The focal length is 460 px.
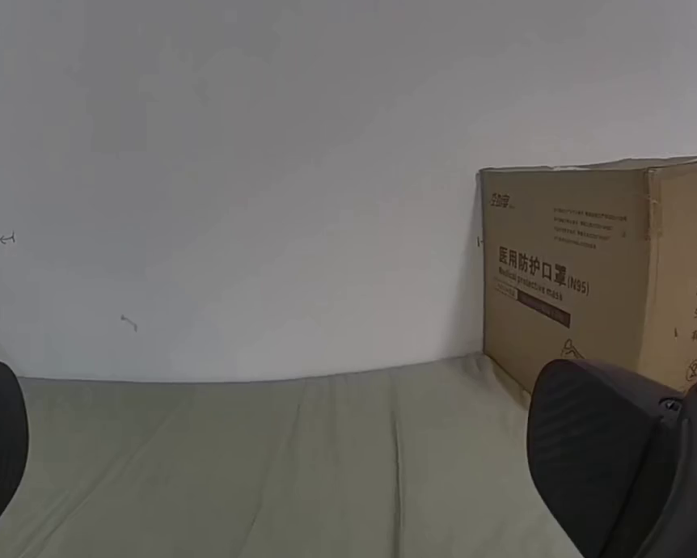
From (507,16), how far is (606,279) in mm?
794

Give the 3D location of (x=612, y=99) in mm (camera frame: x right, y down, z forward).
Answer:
(822, -480, 1186)

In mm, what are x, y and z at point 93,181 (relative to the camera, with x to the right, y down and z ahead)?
(-628, -217, 996)

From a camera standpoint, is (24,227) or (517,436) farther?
(24,227)

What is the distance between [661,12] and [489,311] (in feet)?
3.823

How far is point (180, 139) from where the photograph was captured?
3.318 feet

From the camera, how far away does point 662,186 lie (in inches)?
23.50

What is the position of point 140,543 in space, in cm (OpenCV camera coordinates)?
(-27.6, 40.8, 57.3)

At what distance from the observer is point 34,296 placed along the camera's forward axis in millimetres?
1033

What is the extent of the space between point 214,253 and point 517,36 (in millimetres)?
996

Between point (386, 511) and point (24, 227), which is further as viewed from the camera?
point (24, 227)

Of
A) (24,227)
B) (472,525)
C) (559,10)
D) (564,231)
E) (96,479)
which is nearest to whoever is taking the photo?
(472,525)

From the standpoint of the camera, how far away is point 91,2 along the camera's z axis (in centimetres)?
88.5

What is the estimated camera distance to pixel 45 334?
1.061m

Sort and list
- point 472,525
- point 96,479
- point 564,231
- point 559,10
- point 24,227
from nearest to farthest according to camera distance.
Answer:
point 472,525 → point 96,479 → point 564,231 → point 24,227 → point 559,10

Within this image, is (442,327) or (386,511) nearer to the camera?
(386,511)

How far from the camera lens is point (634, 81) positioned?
3.901 ft

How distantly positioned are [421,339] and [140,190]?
81.6 centimetres

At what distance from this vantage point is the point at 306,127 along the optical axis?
1057mm

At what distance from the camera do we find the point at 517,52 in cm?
110.7

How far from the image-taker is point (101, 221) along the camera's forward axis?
1022 mm

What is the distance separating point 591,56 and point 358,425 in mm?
1180

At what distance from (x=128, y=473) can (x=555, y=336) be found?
843 mm
